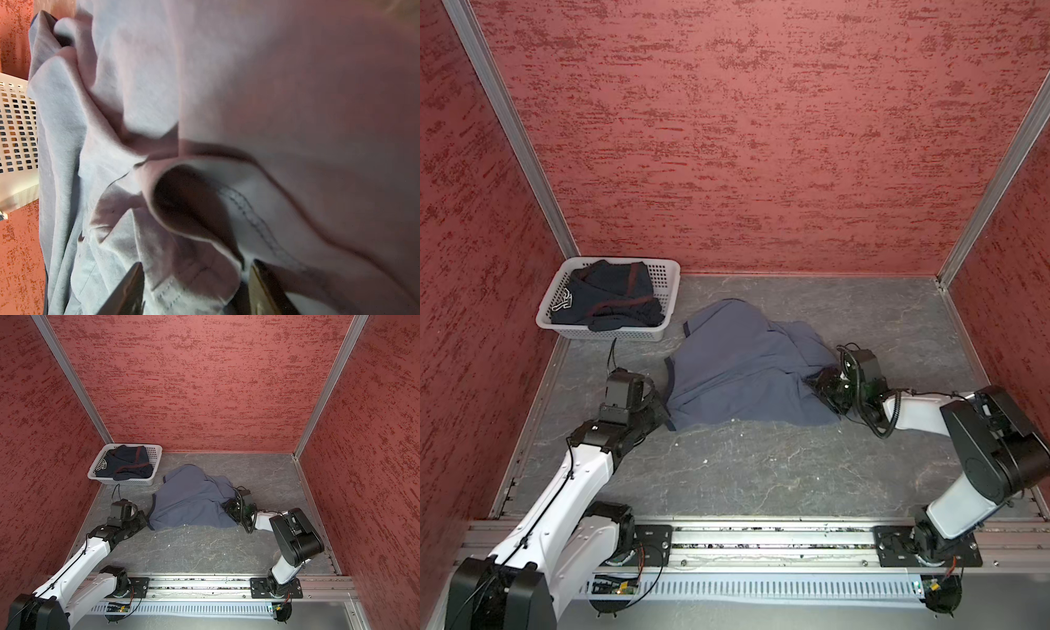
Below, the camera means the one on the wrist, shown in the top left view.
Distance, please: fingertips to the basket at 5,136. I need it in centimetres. ~44.1 cm
